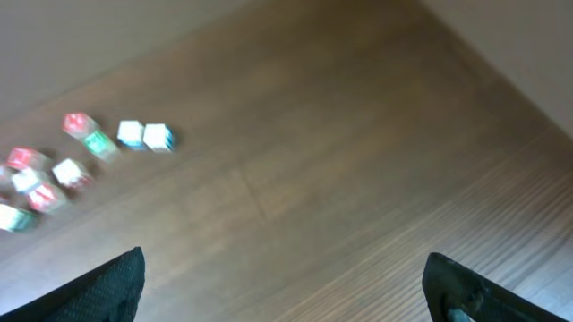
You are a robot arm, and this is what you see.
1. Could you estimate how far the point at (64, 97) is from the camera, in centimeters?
51.9 cm
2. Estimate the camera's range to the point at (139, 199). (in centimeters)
44.5 cm
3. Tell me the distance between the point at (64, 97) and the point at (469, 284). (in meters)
0.644 m
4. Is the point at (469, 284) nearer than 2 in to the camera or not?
no
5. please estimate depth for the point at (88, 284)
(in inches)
2.7 in
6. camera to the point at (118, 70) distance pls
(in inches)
21.1 in
